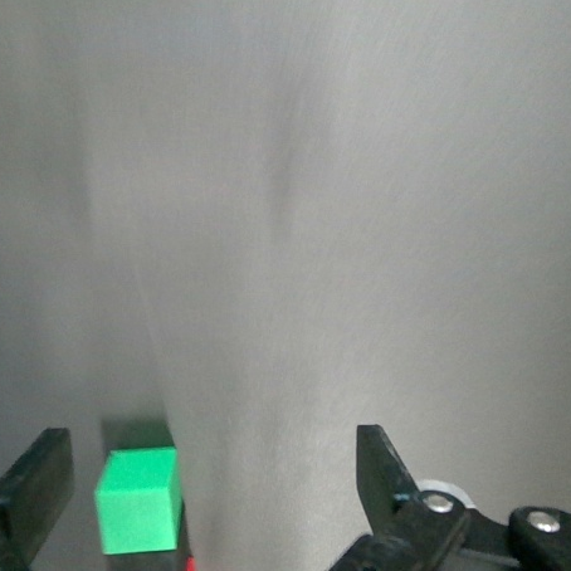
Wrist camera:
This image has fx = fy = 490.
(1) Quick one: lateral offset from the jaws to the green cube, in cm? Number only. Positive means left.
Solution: +4.2
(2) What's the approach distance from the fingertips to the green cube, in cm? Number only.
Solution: 6.4
